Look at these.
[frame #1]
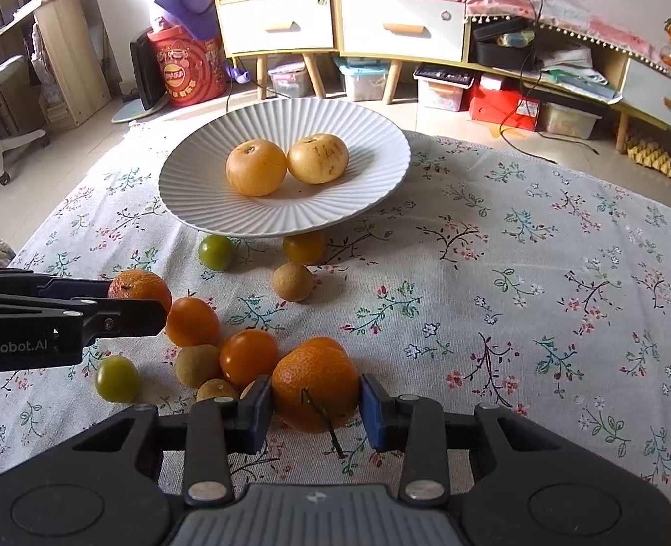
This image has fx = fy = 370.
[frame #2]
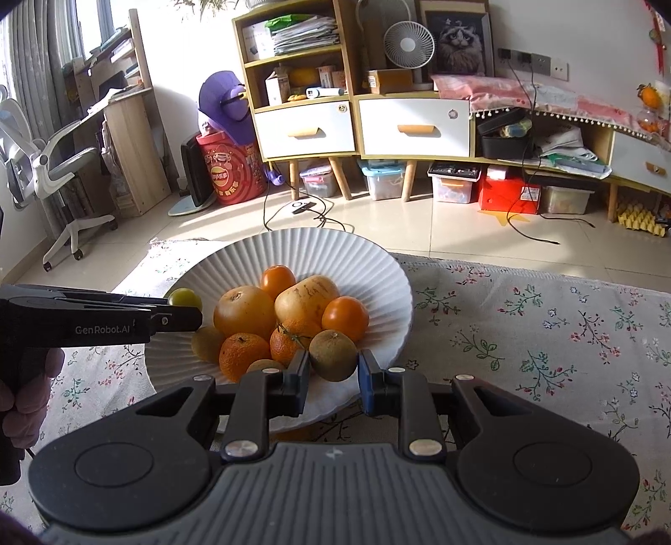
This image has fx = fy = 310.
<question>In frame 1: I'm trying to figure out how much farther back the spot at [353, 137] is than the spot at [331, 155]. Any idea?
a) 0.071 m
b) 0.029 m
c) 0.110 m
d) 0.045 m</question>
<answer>d</answer>
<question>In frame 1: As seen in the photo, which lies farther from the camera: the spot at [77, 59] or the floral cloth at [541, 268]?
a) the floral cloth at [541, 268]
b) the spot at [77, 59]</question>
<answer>b</answer>
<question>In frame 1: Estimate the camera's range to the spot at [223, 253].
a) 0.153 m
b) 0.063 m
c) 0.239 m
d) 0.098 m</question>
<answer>c</answer>
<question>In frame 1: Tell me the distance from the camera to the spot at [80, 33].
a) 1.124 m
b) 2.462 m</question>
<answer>a</answer>
